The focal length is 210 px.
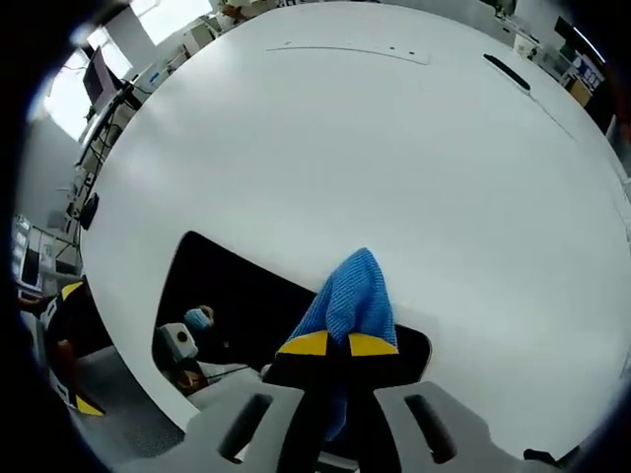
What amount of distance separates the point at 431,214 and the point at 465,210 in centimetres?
3.5

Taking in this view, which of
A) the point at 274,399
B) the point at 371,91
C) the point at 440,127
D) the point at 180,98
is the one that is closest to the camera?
the point at 274,399

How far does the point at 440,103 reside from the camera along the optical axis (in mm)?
183

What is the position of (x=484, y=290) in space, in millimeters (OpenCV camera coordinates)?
(124, 41, 124)

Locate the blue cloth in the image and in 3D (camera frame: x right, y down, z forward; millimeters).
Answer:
(347,296), at (11, 30, 105)

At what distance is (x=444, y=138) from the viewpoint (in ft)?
0.544

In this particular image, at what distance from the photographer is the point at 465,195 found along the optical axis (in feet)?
0.482

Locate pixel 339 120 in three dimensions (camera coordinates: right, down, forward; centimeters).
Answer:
(1.4, -11.8, 18.5)

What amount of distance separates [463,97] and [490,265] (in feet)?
0.753

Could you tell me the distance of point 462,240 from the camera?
0.450 ft

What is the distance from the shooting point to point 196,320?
14.0 cm

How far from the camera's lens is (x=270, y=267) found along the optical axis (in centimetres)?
14.9

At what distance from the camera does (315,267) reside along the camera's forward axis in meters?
0.146

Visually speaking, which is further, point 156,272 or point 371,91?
point 371,91

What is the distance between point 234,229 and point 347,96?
18.9 cm

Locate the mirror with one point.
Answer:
[228, 296]

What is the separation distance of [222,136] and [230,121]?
0.026m

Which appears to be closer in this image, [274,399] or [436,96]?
[274,399]

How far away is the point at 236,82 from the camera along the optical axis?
0.800 feet
